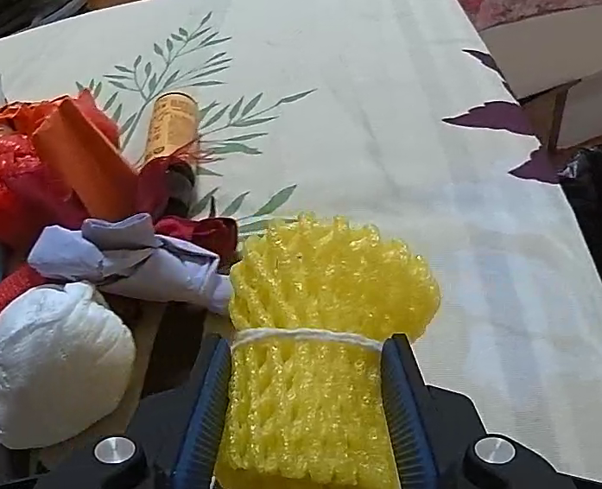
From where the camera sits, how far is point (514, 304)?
0.176m

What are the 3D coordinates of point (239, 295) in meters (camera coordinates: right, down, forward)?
(-0.015, 0.012, 0.128)

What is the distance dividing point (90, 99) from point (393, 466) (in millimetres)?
208

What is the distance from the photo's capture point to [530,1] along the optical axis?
745 millimetres

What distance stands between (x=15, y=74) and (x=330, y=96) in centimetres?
25.7

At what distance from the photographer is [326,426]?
104mm

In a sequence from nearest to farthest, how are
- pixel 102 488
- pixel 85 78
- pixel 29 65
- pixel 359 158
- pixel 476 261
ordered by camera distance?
pixel 102 488 < pixel 476 261 < pixel 359 158 < pixel 85 78 < pixel 29 65

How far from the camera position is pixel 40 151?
0.627ft

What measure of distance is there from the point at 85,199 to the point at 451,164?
0.506 feet

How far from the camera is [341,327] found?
4.70 inches

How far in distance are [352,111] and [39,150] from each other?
0.148 metres

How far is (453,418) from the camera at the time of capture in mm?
88

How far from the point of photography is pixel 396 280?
127mm

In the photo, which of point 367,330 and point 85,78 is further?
point 85,78

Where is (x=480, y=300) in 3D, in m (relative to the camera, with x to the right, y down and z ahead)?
(0.063, 0.020, 0.179)

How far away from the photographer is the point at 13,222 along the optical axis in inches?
7.45

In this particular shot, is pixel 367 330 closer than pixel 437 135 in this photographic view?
Yes

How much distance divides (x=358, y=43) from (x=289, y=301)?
23.1 cm

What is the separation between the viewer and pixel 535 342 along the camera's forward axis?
165mm

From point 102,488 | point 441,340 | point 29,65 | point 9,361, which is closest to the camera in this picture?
point 102,488

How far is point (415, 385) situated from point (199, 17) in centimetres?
34.4

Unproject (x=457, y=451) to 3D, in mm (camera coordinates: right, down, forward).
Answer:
(25, 34, 80)

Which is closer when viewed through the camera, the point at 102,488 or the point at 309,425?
the point at 102,488
